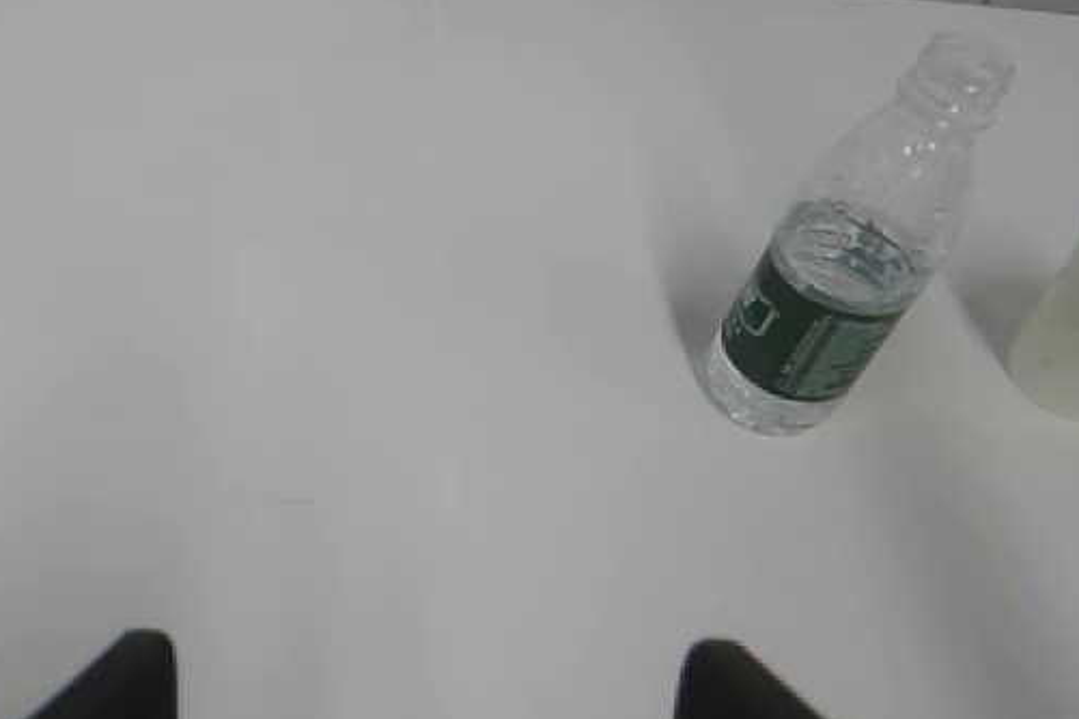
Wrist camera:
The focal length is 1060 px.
Roughly how long would you say the bottle @ <828, 289> is in mm?
162
The bottle @ <828, 289> is how far from the camera in mm?
371
Does the bottle @ <828, 289> fit in 20mm of space side to side?
no
